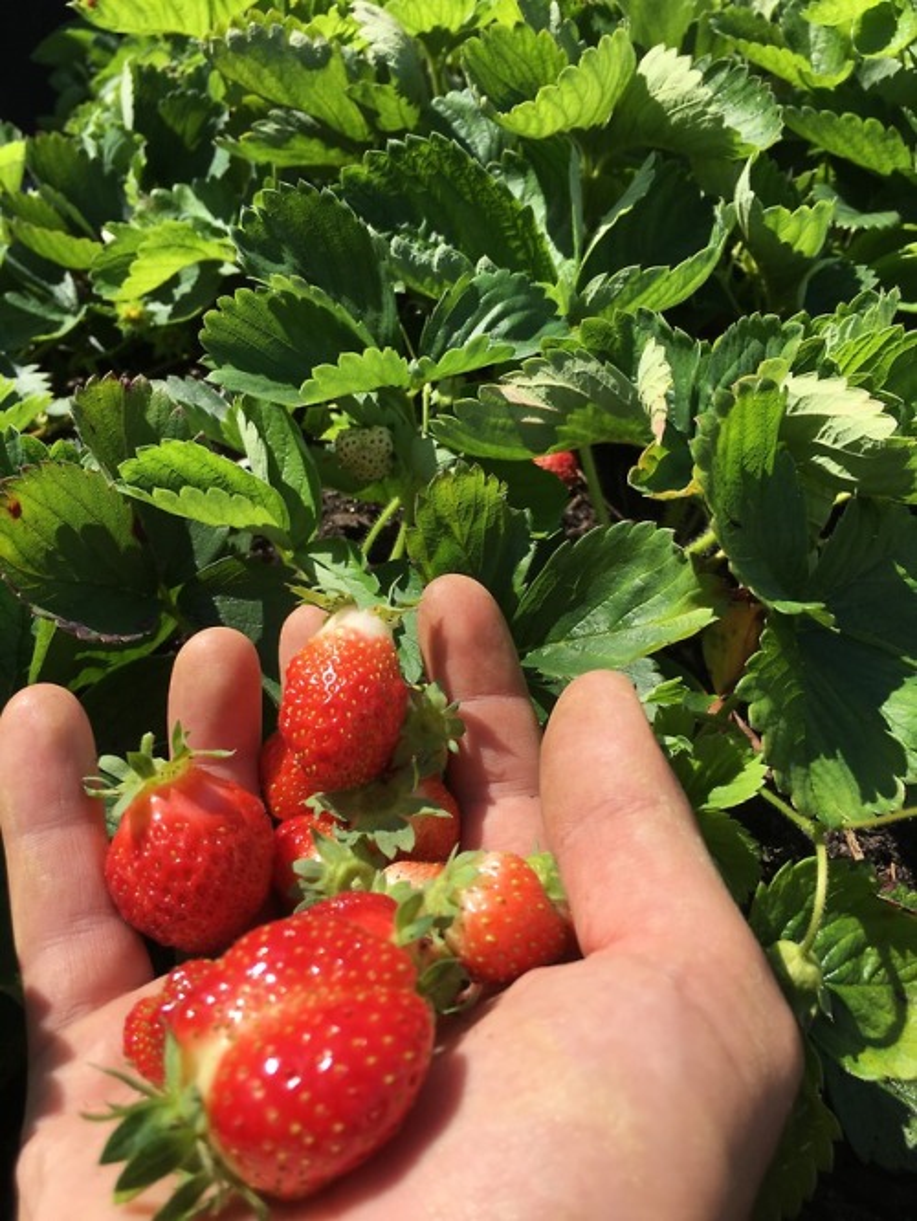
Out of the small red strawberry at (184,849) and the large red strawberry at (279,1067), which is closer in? large red strawberry
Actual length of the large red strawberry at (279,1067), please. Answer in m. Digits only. 0.052
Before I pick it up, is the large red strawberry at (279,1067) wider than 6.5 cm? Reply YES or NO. NO
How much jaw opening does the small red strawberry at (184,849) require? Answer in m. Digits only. 0.028
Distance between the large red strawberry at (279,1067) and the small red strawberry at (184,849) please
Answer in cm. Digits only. 5.4
